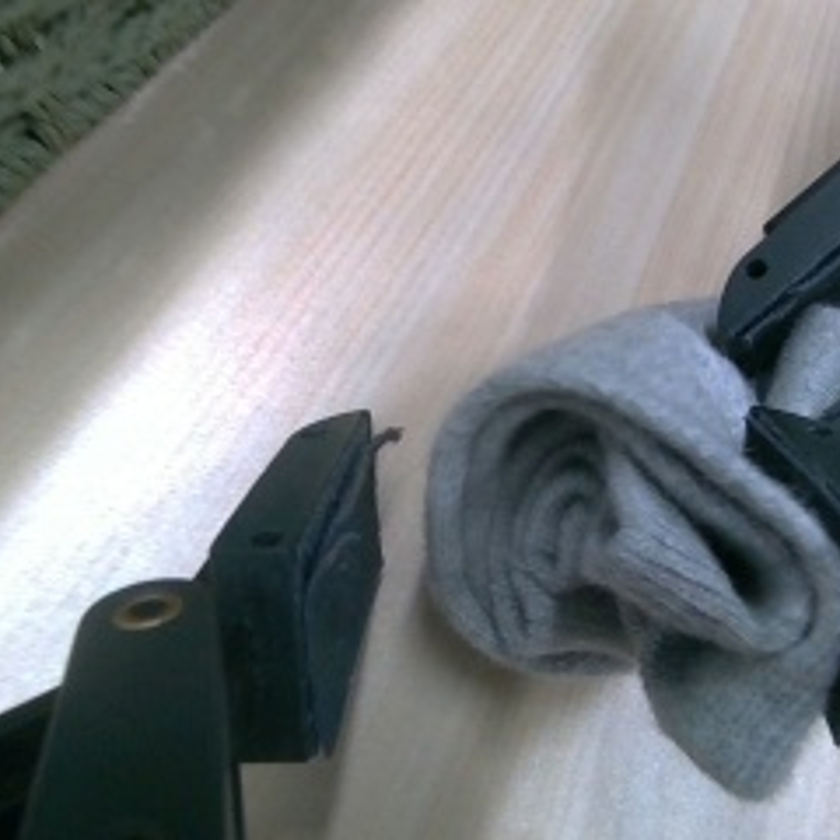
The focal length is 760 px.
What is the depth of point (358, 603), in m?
0.083
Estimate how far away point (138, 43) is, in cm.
12.1
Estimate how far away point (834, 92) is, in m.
0.200
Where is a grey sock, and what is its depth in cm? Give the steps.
Location: (628, 554)
Edges: (527, 358), (746, 796)
Size in the image = sqrt((746 - 527)**2 + (796 - 358)**2) = 490 px
Actual size ~ 4.9 cm
Depth = focal length * actual size / size in the image = 760 * 4.9 / 490 = 7.6 cm
